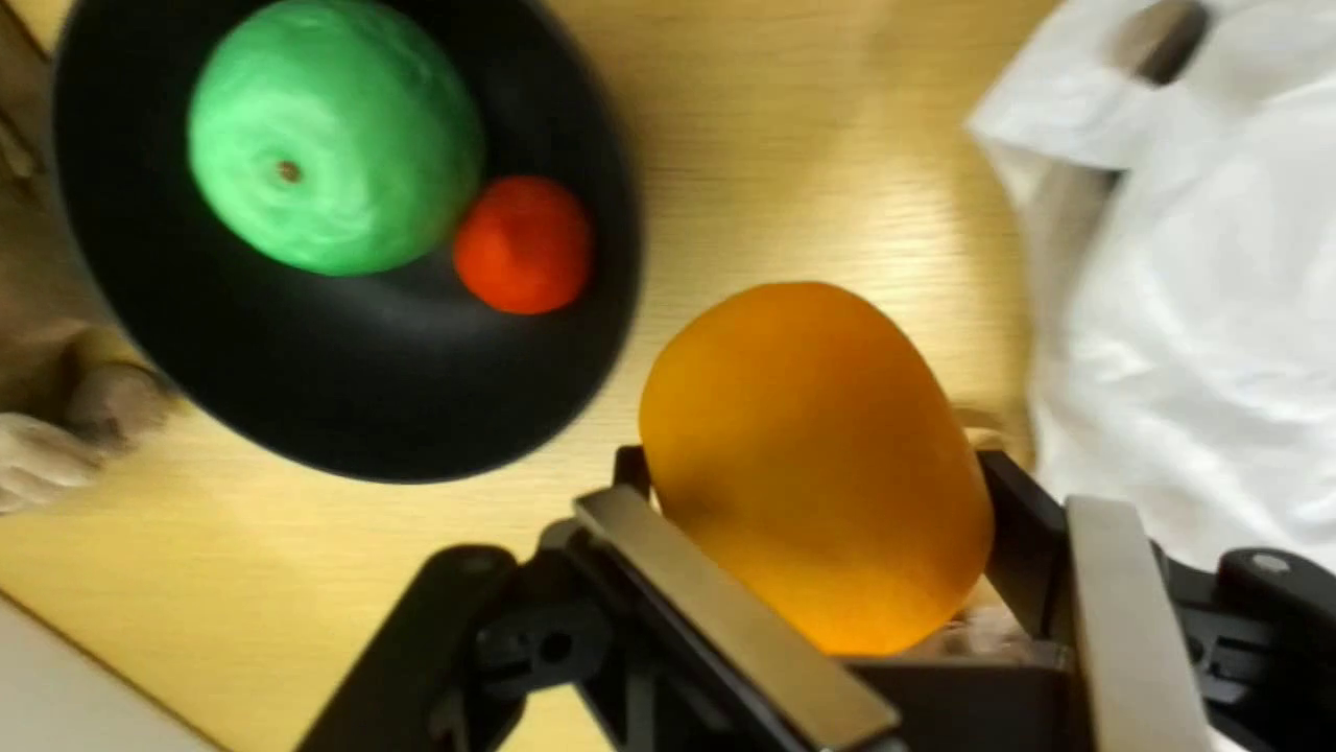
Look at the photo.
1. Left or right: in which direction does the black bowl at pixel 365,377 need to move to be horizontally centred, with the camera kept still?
Right
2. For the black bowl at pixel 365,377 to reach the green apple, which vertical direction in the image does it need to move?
Up
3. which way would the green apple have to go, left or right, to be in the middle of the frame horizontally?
Right
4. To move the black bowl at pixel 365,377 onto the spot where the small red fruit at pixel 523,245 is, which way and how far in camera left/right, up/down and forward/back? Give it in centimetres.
7.0 cm to the right, then 3.9 cm up, then 5.7 cm back
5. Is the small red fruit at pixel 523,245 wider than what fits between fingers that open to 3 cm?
Yes
